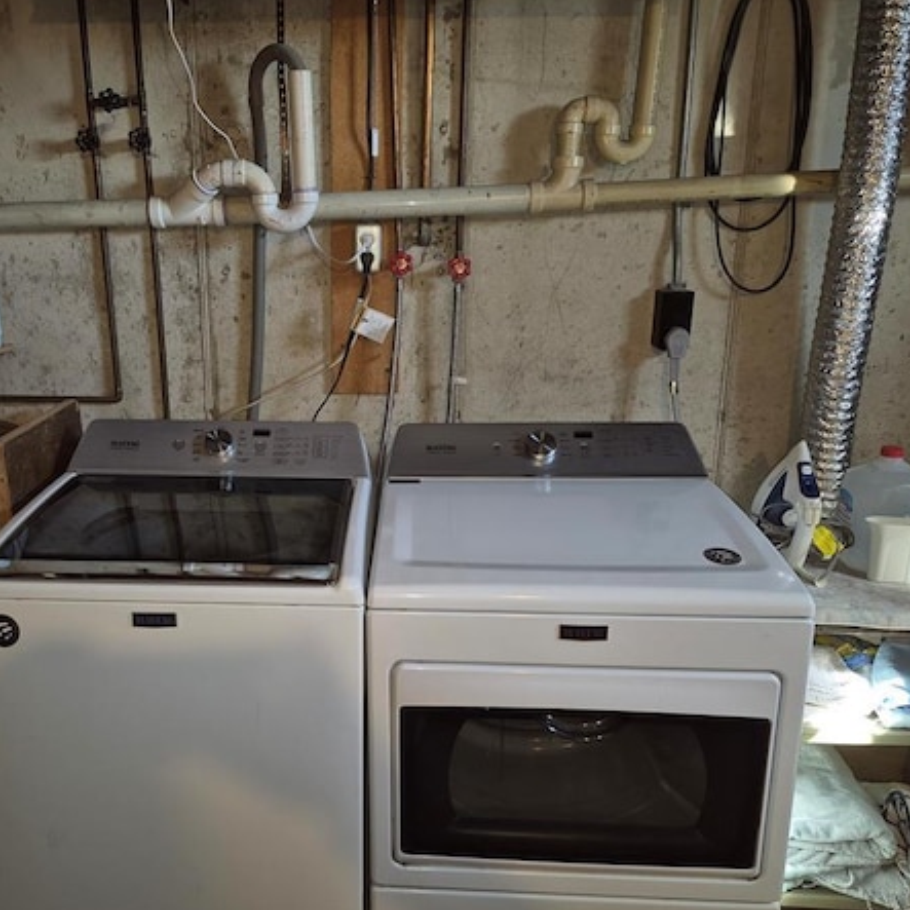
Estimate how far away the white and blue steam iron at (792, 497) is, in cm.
173.8
